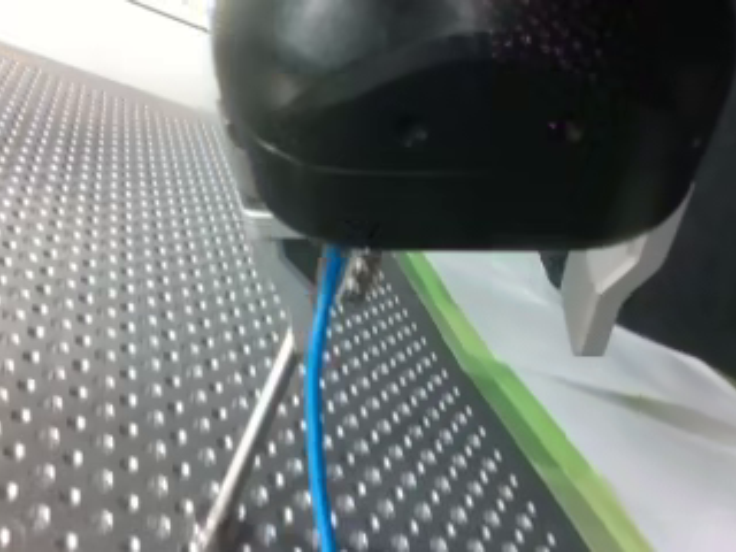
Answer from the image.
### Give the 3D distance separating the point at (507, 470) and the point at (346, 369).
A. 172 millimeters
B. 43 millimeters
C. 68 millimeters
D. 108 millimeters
D

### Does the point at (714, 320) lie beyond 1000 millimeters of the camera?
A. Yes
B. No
B

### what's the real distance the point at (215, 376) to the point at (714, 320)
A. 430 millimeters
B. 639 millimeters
B

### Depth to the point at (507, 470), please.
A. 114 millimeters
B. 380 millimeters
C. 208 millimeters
B

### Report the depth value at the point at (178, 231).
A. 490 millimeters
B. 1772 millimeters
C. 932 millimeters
A

